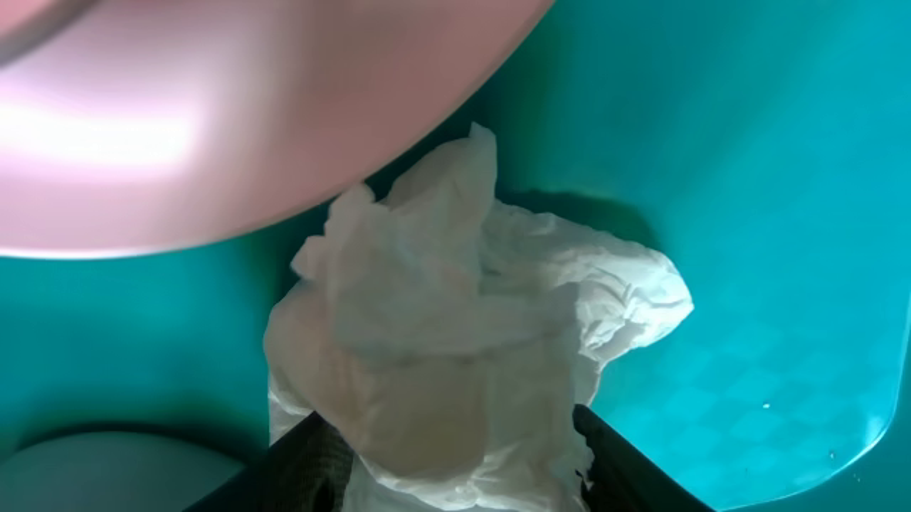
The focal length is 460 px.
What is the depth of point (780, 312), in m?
0.114
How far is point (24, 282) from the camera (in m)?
0.106
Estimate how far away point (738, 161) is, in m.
0.094
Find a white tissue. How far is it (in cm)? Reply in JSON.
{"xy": [453, 324], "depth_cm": 7.6}
